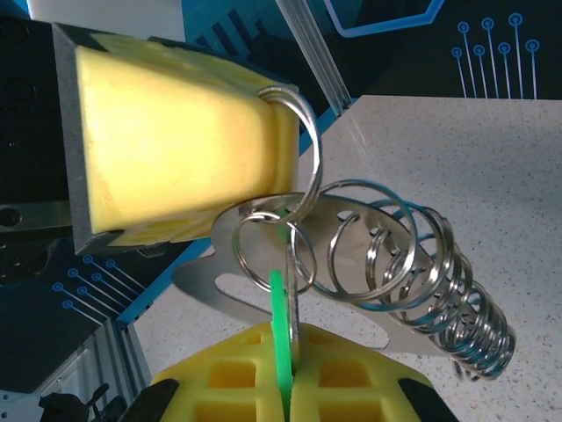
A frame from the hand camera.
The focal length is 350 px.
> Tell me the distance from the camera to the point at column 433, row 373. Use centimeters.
about 34.0 centimeters
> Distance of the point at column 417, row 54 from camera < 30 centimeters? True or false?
false
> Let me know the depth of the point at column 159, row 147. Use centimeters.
about 6.0 centimeters
